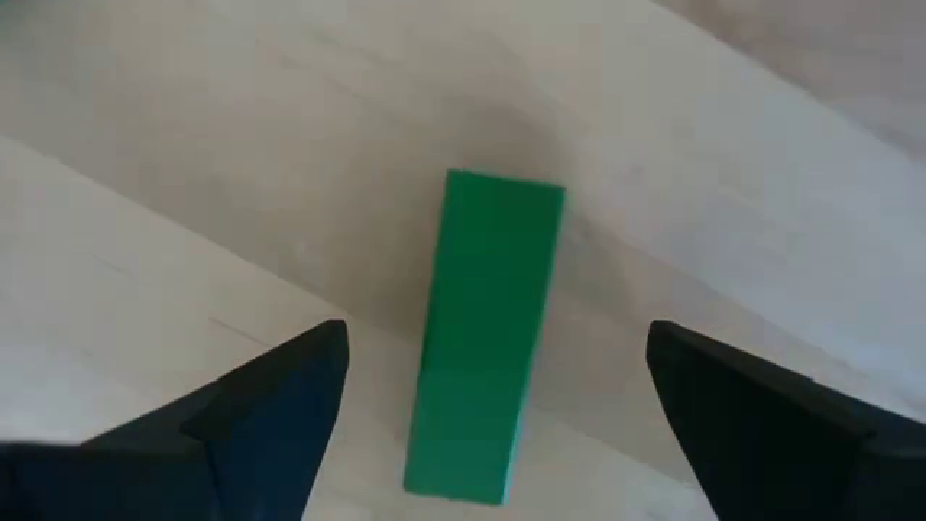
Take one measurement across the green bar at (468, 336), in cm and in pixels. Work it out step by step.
True size ≈ 2.4 cm
Opposite edges: (425, 330), (537, 346)
Apparent size = √((537 - 425)² + (346 - 330)²) = 113 px
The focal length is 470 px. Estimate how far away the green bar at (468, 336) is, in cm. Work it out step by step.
Distance from the camera = focal length × true size / apparent size = 470 × 2.4 / 113 = 10.0 cm
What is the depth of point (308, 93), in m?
0.107
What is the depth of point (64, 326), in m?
0.124
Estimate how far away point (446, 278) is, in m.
0.097
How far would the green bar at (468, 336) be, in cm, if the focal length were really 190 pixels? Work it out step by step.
Distance from the camera = focal length × true size / apparent size = 190 × 2.4 / 113 = 4.0 cm
